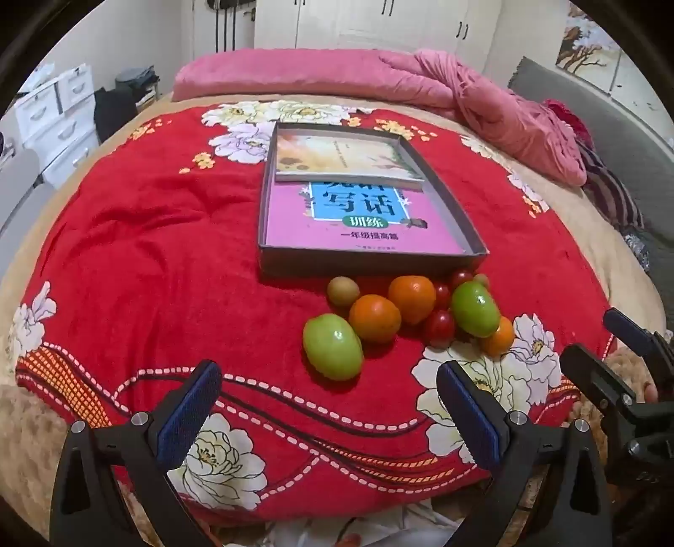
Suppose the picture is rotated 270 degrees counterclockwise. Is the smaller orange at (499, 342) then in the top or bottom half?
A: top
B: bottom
B
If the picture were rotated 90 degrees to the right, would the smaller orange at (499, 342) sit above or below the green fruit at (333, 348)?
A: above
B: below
B
